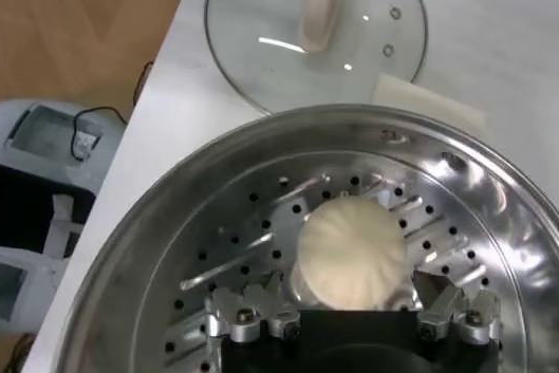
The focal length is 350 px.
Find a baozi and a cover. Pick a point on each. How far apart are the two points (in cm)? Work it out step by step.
Baozi: at (349, 253), depth ≈ 21.2 cm
Cover: at (317, 42), depth ≈ 40.5 cm
Difference in the image plane ≈ 21.6 cm
Depth difference = 40.5 − 21.2 = 19.3 cm
Straight-line distance = √(difference in the image plane² + depth difference²) = √(21.6² + 19.3²) = 29.0 cm
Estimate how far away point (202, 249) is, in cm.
24.7
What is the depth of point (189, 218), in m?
0.238
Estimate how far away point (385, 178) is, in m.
0.266
